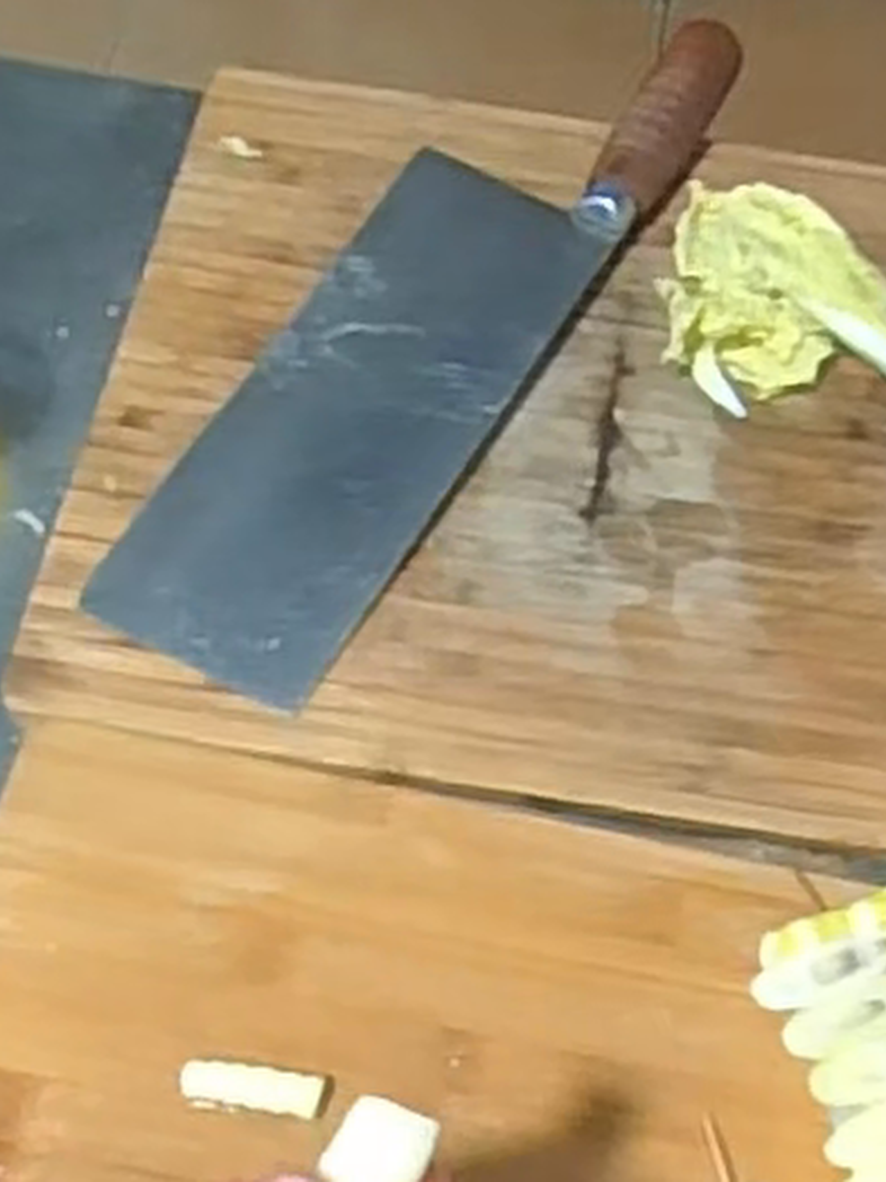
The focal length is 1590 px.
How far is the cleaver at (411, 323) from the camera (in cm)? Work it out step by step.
Edges: (686, 22), (206, 676)
True size ≈ 29.6 cm
Apparent size = √((686 − 206)² + (676 − 22)²) = 811 px
Distance from the camera = focal length × true size / apparent size = 1590 × 29.6 / 811 = 58.0 cm
